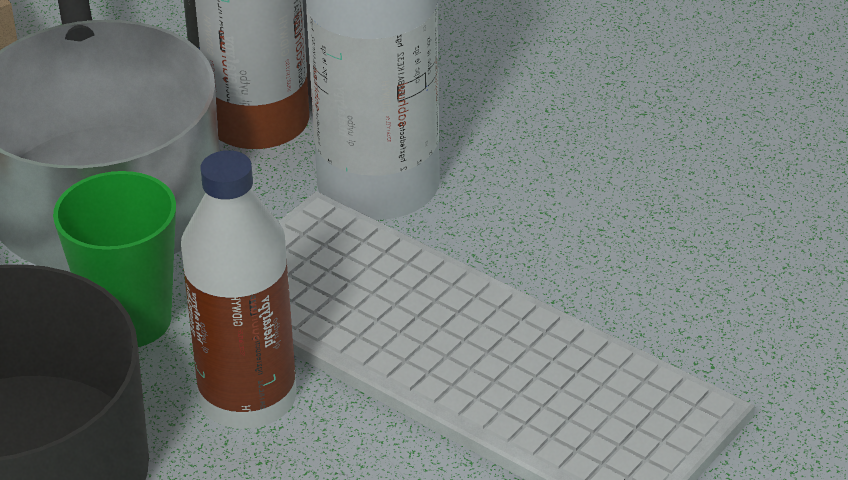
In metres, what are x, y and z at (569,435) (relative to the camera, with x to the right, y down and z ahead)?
(0.090, 0.121, 1.341)

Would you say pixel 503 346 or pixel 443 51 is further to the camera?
pixel 443 51

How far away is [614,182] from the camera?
5.102ft

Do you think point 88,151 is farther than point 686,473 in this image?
Yes

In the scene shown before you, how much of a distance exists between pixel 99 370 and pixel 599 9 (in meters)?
0.550

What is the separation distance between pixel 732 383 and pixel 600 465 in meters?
0.124

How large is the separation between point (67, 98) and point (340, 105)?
23.4 cm

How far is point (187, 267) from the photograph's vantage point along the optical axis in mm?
1306

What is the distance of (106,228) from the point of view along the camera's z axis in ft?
4.714

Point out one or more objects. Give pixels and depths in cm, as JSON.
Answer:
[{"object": "pot", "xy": [98, 118], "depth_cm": 160.2}, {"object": "keyboard", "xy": [491, 359], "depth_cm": 139.4}]

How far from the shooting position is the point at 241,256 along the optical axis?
4.222ft

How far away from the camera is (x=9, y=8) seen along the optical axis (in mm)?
1619

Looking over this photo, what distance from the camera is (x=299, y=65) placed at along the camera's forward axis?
1568 mm

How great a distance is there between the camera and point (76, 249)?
1.369 metres

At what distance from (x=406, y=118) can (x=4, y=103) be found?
294mm

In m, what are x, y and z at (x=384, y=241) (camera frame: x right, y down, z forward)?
(-0.027, 0.001, 1.484)

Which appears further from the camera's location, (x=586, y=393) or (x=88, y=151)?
(x=88, y=151)

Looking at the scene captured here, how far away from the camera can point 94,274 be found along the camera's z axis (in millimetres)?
1380
